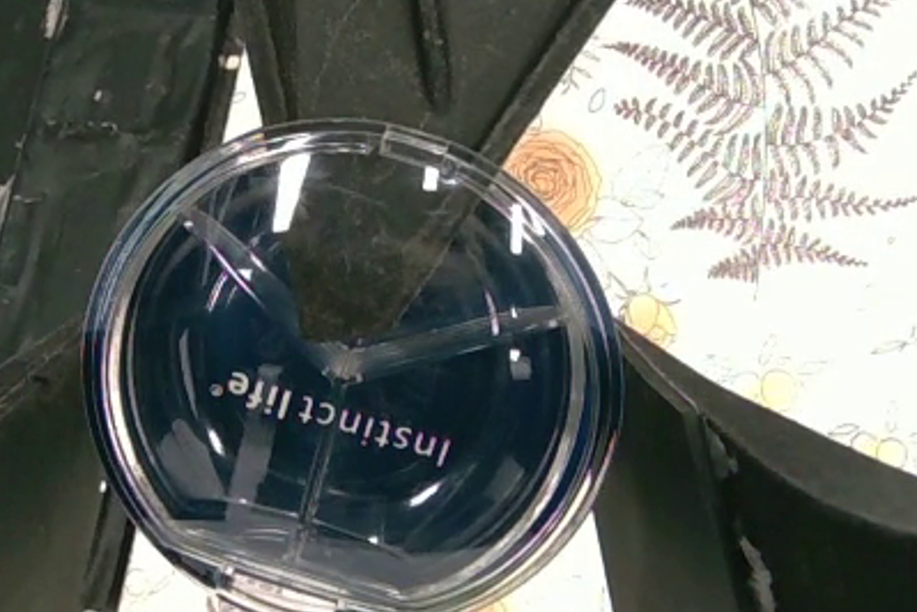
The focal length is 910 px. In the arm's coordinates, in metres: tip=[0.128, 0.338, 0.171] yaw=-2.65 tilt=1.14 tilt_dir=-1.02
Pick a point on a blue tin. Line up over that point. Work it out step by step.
Blue tin: at (380, 461)
Spot straight below the gripper: (348, 333)
Offset right in the image: about 0.008 m
Offset up in the image: about -0.021 m
Image right, in the arm's axes = (cos(yaw), sin(yaw)) = (cos(-2.65), sin(-2.65)) = (-0.882, -0.472)
Image up, in the arm's axes = (-sin(yaw), cos(yaw)) = (0.472, -0.882)
Move = offset right * image right + offset up * image up = 0.008 * (-0.882, -0.472) + (-0.021) * (0.472, -0.882) = (-0.017, 0.015) m
New position = tip + move = (0.128, 0.338) + (-0.017, 0.015) = (0.111, 0.353) m
Distance to move = sqrt((-0.017)^2 + 0.015^2) = 0.023 m
Lined up before moving (within 0.02 m)? 0.023 >= 0.02, so no
